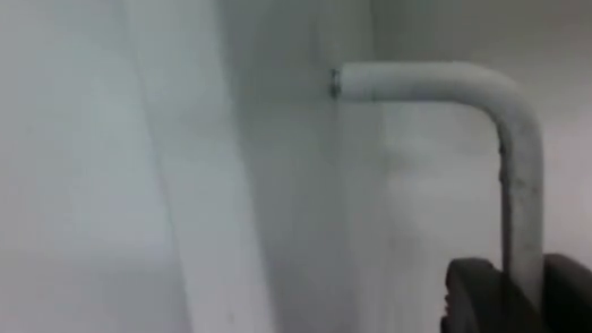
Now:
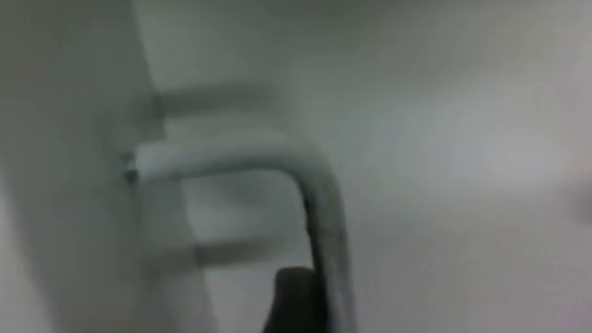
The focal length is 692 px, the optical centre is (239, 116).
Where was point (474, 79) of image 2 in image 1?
out of view
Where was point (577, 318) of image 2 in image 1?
out of view
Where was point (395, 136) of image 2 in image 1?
out of view
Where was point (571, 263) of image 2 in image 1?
out of view
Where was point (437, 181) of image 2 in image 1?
out of view
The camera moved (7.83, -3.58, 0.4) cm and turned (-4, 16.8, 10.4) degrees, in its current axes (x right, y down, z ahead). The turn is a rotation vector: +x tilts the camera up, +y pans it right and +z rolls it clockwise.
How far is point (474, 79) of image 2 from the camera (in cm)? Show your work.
Match in image 1: out of view, so can't triangulate
Depth by eye ≈ 12.4 cm
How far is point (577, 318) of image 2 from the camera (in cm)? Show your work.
Match in image 1: out of view, so can't triangulate
Depth by eye ≈ 14.4 cm
